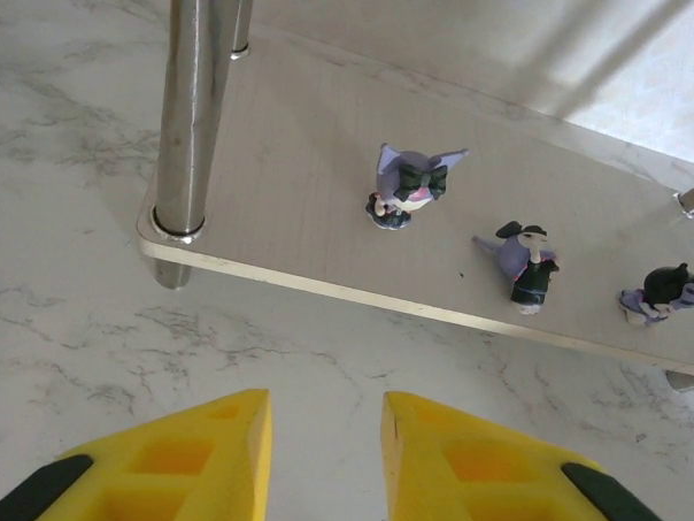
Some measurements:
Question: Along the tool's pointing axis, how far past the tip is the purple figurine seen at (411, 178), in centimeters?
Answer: 17.3

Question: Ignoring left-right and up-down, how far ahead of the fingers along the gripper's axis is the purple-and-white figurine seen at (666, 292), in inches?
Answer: 7.7

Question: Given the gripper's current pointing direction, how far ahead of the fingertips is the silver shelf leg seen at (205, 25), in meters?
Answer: 0.094

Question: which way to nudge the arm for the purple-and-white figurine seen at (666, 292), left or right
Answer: right

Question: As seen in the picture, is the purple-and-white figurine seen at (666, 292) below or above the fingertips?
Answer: above

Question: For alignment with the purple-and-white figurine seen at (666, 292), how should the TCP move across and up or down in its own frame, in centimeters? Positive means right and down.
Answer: (23.1, 8.9)

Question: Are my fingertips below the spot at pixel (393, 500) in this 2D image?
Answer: no

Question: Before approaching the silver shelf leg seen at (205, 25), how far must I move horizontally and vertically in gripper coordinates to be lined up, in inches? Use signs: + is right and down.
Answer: (-1.6, -2.8)

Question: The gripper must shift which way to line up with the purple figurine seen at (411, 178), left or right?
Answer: right

